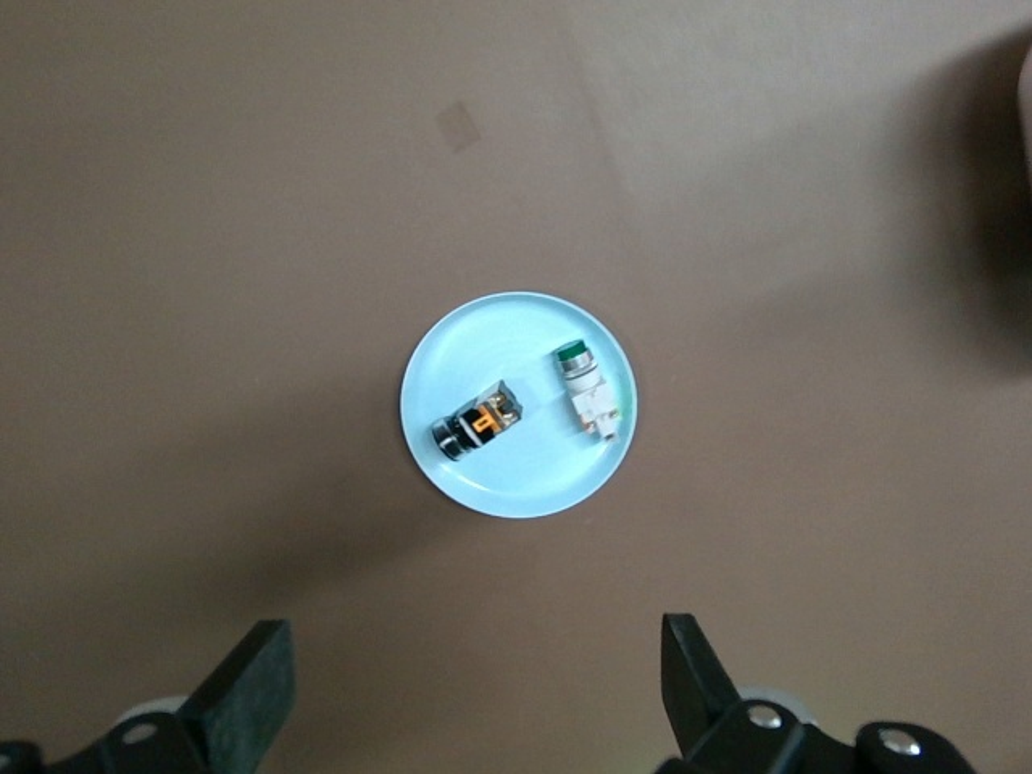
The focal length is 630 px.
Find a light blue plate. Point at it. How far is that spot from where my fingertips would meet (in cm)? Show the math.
Where the fingertips would meet: pixel (482, 630), depth ≈ 16.4 cm
Light blue plate: pixel (542, 466), depth ≈ 51.4 cm
Forward = object depth - fingertip depth = 51.4 - 16.4 = 35.0 cm
Right of the fingertips ≈ 2.8 cm
Down from the fingertips ≈ -0.3 cm
Total distance = √(forward² + right² + down²) = √(35.0² + 2.8² + (-0.3)²) = 35.1 cm
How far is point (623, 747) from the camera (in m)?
0.591
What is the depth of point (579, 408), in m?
0.468
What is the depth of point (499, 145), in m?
0.456
